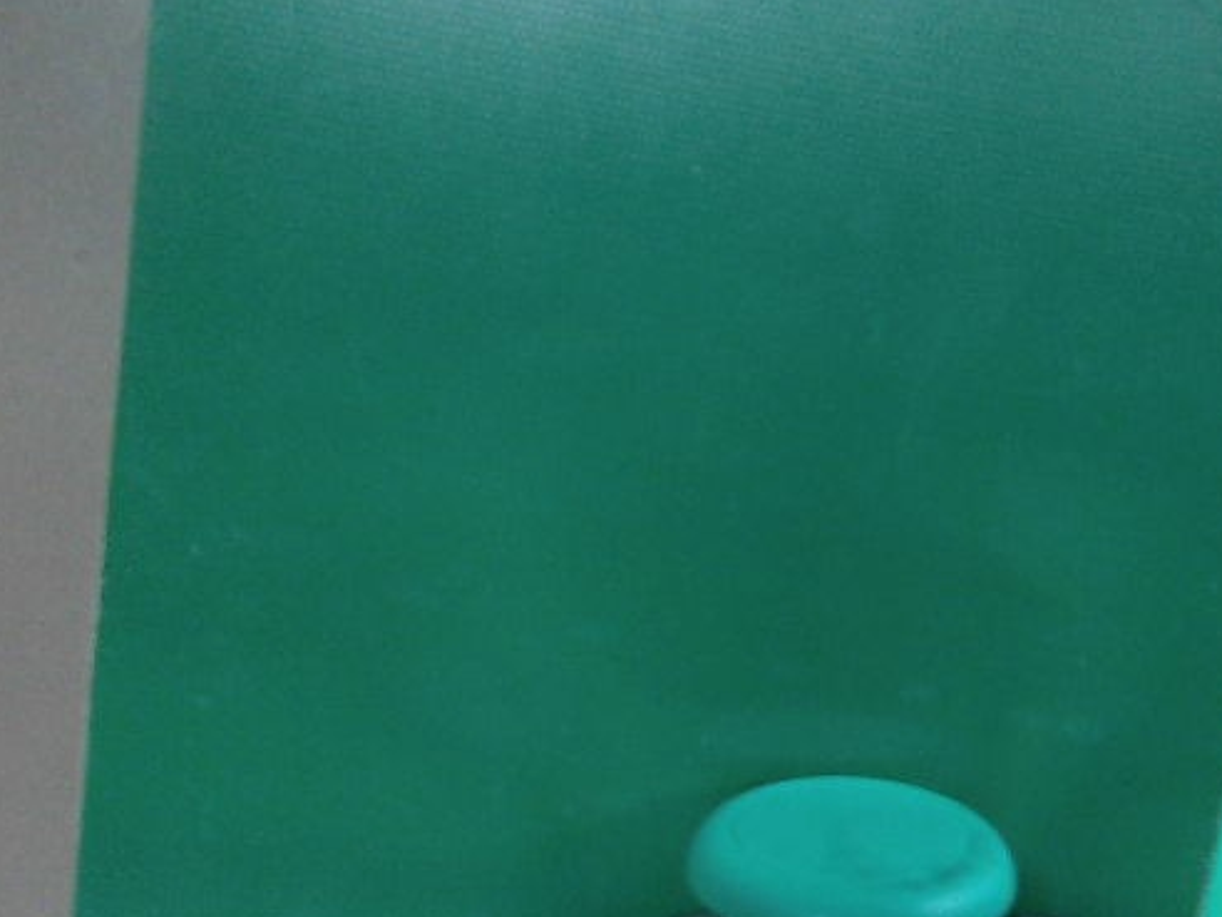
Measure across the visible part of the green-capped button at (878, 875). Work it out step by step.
Actual span: about 4.0 cm
Edge pixels: (689, 875), (1014, 875)
Span in the image = 1014 - 689 = 325 px
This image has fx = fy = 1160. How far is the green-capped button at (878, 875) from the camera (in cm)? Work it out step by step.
Distance = focal length * actual span / span in the image = 1160 * 4.0 / 325 = 14.3 cm
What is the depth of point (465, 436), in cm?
14.2
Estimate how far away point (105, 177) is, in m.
0.204
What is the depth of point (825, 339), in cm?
14.3
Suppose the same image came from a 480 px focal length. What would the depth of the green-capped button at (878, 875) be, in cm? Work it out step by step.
Distance = focal length * actual span / span in the image = 480 * 4.0 / 325 = 5.9 cm
